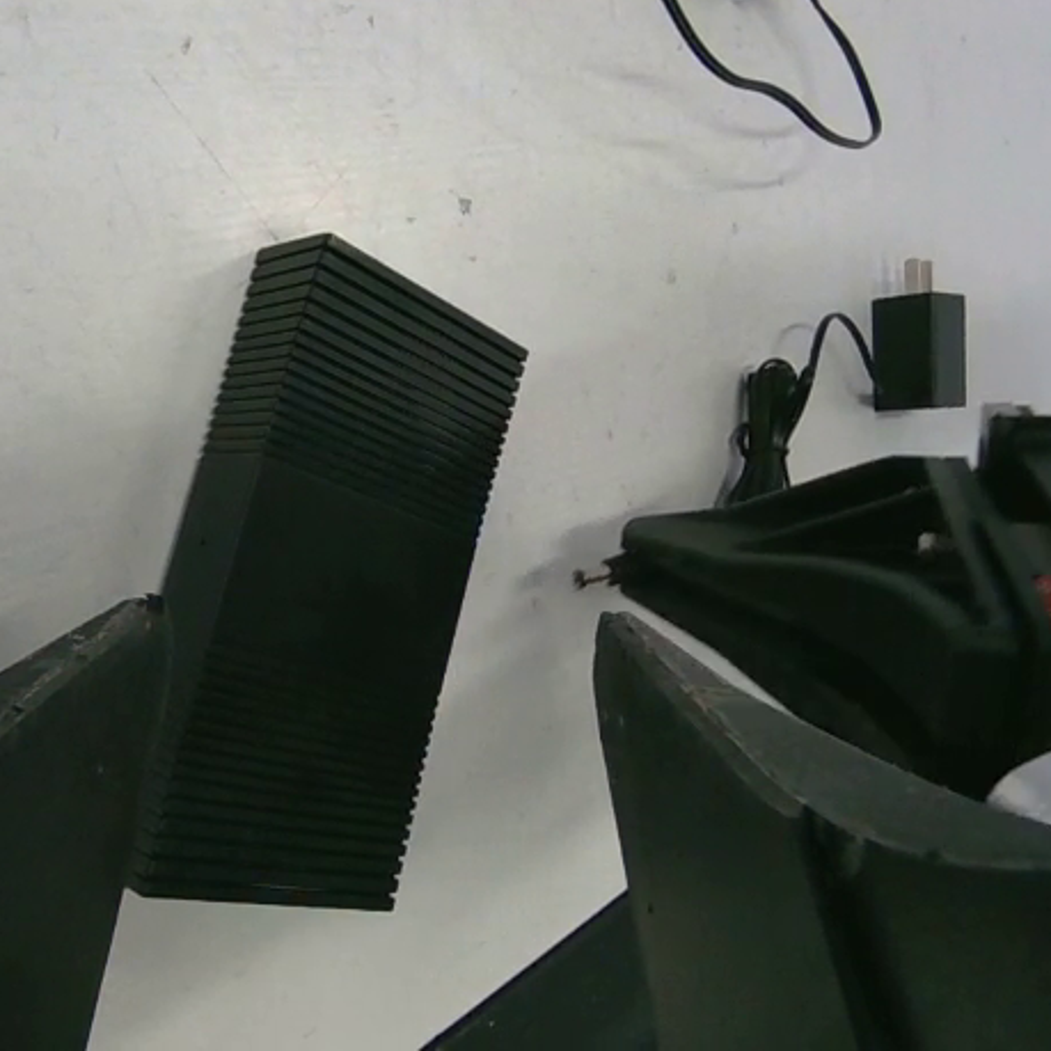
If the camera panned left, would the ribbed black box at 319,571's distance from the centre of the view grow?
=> no
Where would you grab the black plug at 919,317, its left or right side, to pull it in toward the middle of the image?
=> left
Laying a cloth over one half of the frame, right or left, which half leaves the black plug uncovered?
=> left
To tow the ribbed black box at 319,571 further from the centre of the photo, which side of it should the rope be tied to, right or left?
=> left
